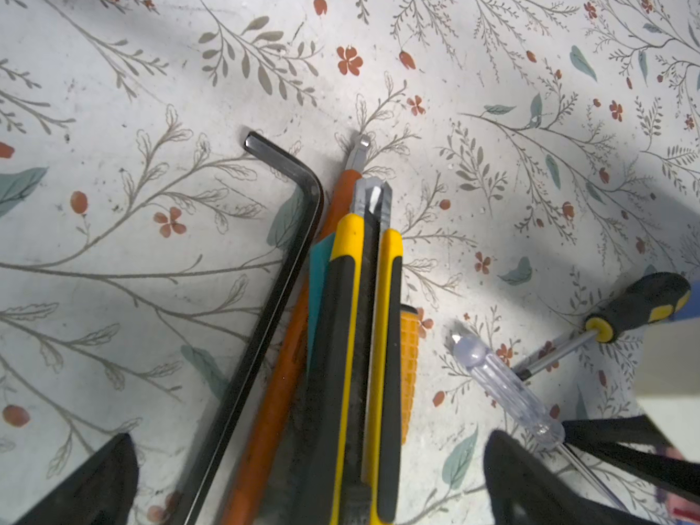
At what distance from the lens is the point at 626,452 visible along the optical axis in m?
0.209

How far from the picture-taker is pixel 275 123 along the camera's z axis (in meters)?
0.166

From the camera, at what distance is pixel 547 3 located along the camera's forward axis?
28.1cm

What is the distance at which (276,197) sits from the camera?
6.37 inches

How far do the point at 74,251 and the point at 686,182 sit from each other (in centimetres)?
44.5

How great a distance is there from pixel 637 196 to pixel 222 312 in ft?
1.046

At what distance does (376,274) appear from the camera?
0.477ft

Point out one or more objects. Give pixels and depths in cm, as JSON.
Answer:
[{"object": "orange utility knife", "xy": [284, 372], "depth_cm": 14.8}, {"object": "black hex key", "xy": [273, 306], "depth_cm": 15.2}, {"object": "yellow utility knife", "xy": [354, 344], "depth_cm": 13.4}]

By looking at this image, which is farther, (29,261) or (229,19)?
(229,19)

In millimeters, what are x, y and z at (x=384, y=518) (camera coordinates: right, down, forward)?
(11, 79, 122)

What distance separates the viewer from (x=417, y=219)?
0.648 feet

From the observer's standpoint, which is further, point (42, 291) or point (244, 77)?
point (244, 77)

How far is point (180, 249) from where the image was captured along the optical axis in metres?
0.139

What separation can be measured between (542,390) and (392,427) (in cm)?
13.2

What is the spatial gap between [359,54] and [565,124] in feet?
0.543

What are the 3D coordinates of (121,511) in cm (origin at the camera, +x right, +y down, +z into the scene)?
(-5.8, 5.8, 8.5)

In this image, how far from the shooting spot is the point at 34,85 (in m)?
0.121

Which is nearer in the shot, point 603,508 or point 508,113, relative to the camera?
point 603,508
